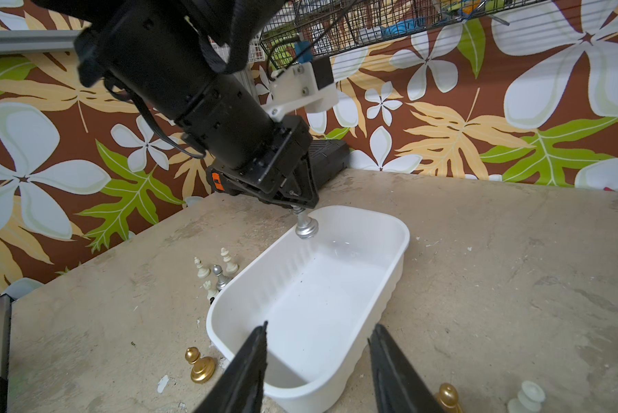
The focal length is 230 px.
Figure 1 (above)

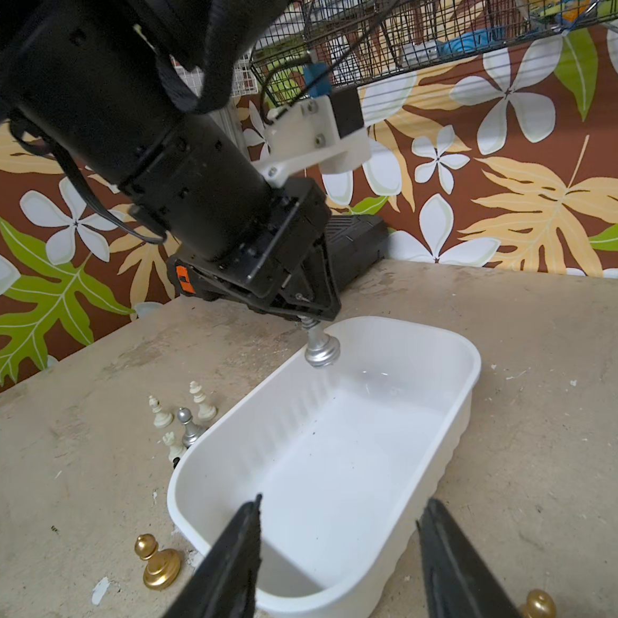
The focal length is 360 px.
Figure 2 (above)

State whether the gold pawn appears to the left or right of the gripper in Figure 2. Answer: left
